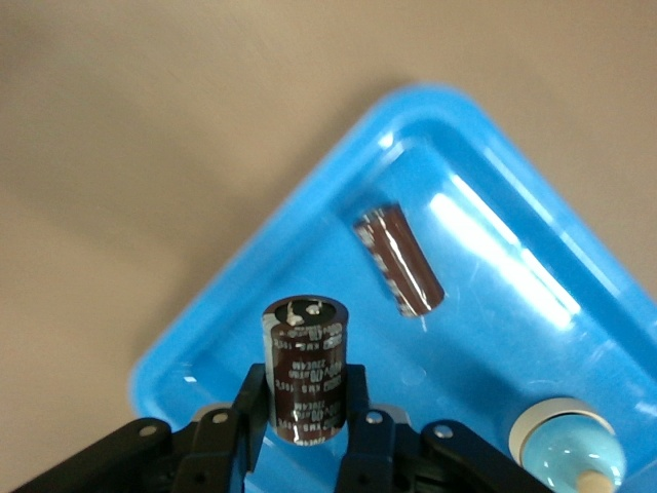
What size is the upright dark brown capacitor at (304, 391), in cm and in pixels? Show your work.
Physical size ≈ 5.2 cm
Endpoints: (304, 296), (304, 445)
Apparent size = 445 - 296 = 149 px
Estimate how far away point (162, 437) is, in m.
0.108
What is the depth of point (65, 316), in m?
0.256
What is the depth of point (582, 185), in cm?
22.7
